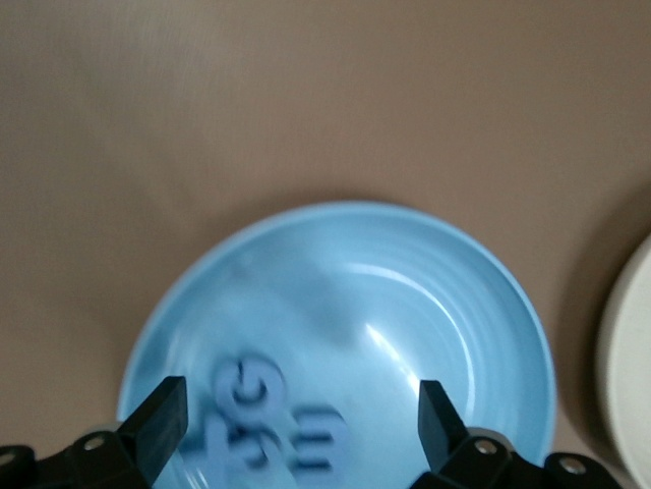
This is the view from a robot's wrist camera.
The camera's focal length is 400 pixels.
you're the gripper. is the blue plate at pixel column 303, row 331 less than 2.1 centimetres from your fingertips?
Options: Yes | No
No
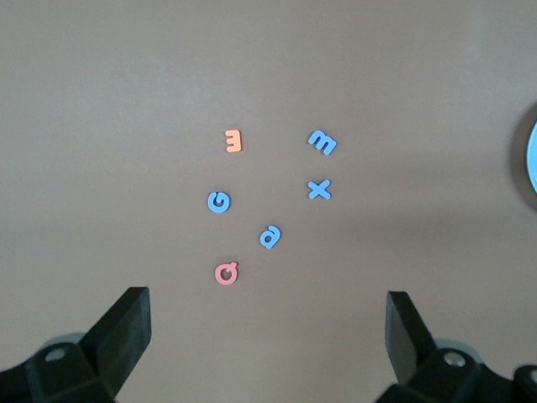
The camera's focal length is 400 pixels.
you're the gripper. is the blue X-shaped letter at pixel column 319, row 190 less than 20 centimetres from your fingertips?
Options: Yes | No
No
